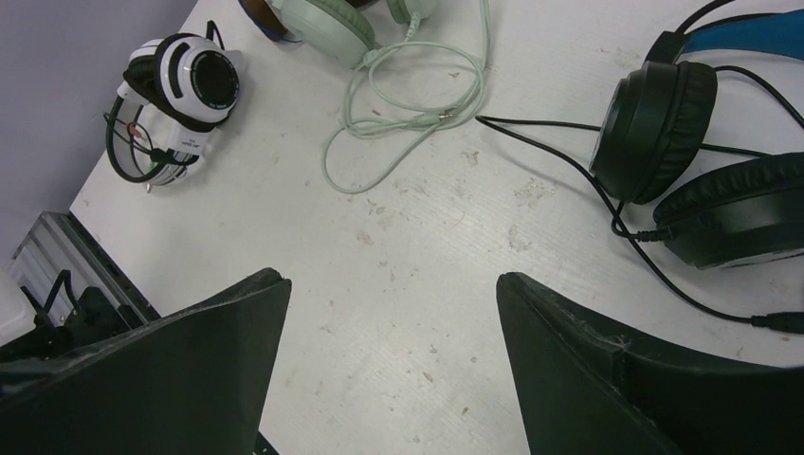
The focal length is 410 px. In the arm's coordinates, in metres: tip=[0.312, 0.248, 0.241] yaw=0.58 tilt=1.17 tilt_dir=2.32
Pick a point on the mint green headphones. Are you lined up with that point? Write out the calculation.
Mint green headphones: at (325, 21)
Where the gripper would land if lowered straight down: (496, 312)
Offset right in the picture ≈ -0.130 m
Offset up in the picture ≈ 0.274 m
Picture right, in the arm's axes = (cos(yaw), sin(yaw)) = (cos(0.58), sin(0.58)) = (0.836, 0.548)
Picture up, in the arm's axes = (-sin(yaw), cos(yaw)) = (-0.548, 0.836)
Move = offset right × picture right + offset up × picture up = -0.130 × (0.836, 0.548) + 0.274 × (-0.548, 0.836) = (-0.259, 0.158) m
New position = tip + move = (0.312, 0.248) + (-0.259, 0.158) = (0.053, 0.406) m
Distance to move = √((-0.259)² + 0.158²) = 0.303 m
Lined up (within 0.02 m)? 0.303 ≥ 0.02, so no
